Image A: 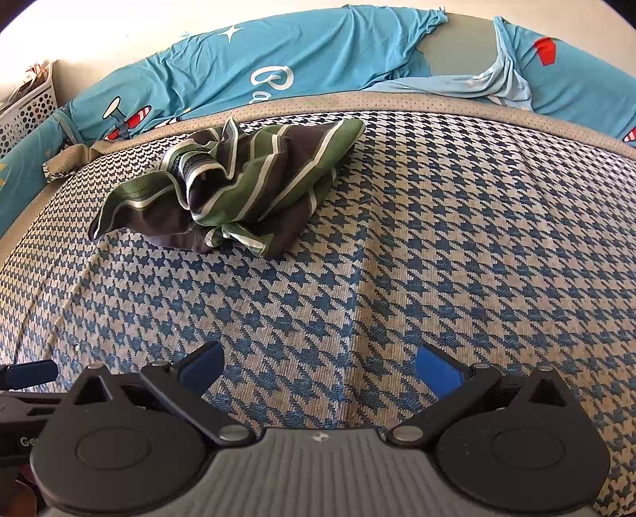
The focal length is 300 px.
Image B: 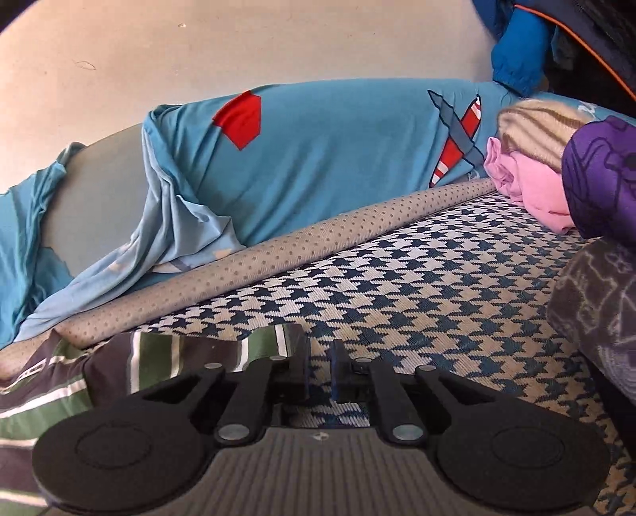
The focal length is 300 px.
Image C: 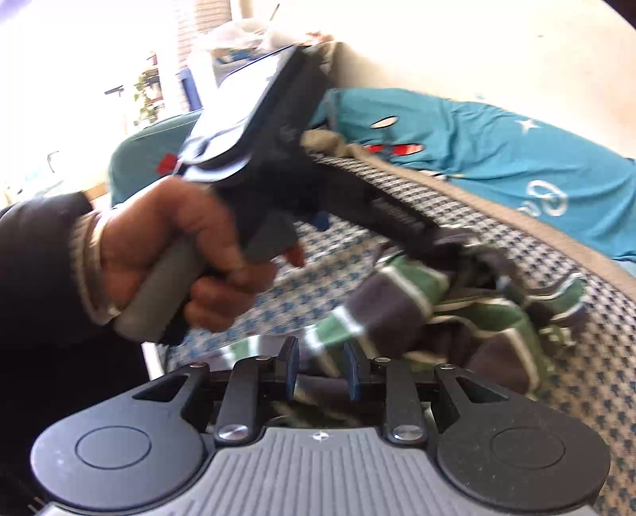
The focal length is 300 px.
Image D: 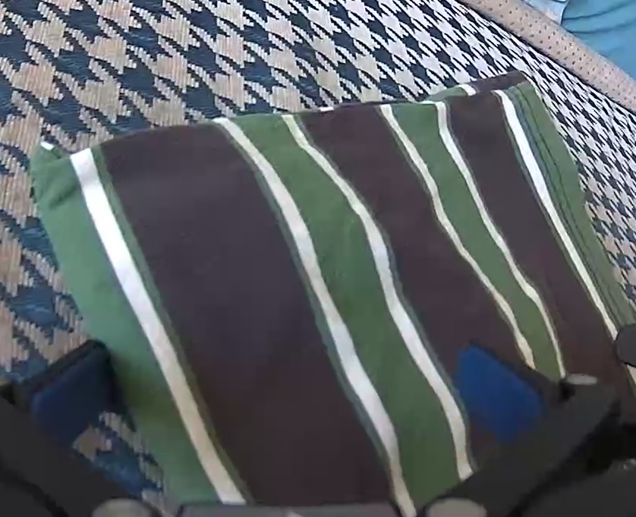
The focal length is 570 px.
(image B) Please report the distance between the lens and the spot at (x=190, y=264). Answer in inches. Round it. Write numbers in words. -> Ten inches.
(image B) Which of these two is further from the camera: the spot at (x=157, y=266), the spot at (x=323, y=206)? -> The spot at (x=323, y=206).
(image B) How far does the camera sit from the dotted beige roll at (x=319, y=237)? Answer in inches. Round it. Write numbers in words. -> Eleven inches.
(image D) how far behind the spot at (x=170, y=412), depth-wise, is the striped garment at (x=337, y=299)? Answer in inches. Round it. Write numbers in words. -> One inch.
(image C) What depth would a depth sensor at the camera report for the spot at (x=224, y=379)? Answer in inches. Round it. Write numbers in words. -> Three inches.
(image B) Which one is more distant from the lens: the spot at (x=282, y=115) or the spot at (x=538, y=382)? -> The spot at (x=282, y=115).
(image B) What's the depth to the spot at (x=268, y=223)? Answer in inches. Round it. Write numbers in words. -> Eleven inches.
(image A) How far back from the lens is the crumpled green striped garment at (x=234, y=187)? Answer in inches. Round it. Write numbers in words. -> Nine inches.
